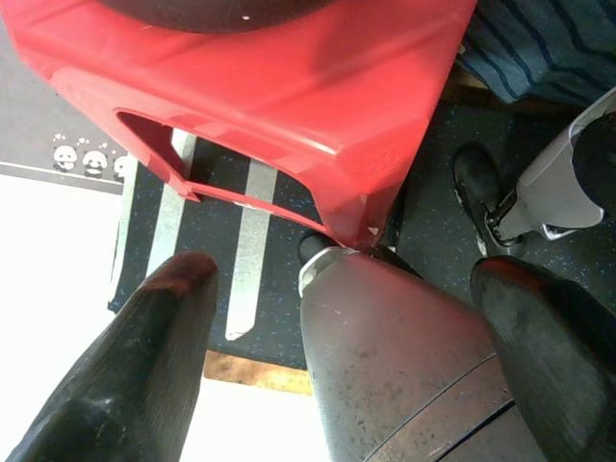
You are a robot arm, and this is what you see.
Along the camera's viewing axis, the surface at (281,338) is 63.3 cm out.
Measured from the camera, the farther of the surface at (60,330) and the red plastic stool at (288,87) is the surface at (60,330).
Of the surface at (300,378) and the surface at (351,397), the camera is closer to the surface at (351,397).
The distance between the lens and the surface at (589,18) is 38.0 cm.
